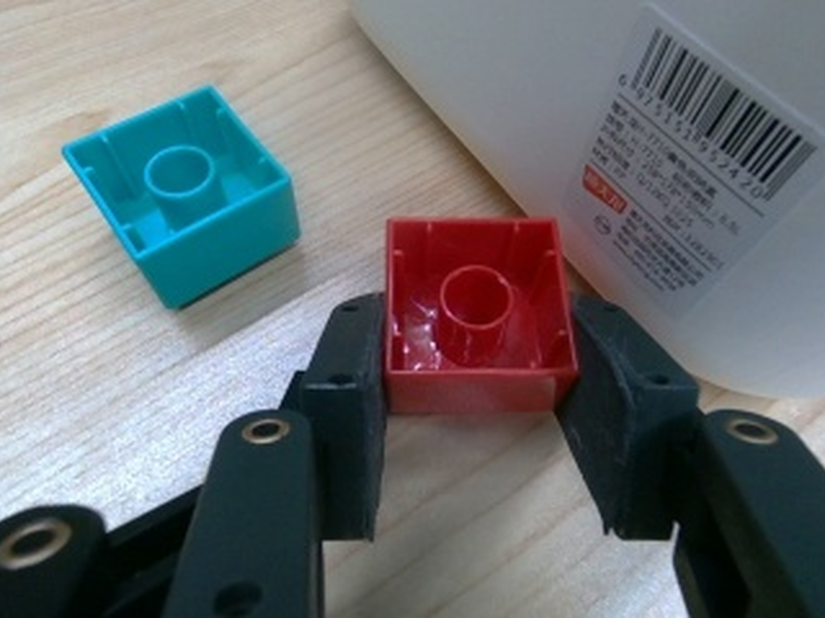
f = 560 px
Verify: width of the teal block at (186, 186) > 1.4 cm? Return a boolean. true
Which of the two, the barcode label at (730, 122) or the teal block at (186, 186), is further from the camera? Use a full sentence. Of the barcode label at (730, 122) and the teal block at (186, 186), the one sitting further away is the teal block.
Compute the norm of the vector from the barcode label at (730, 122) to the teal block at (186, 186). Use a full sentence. The segment joining the barcode label at (730, 122) and the teal block at (186, 186) has a length of 9.7 cm.
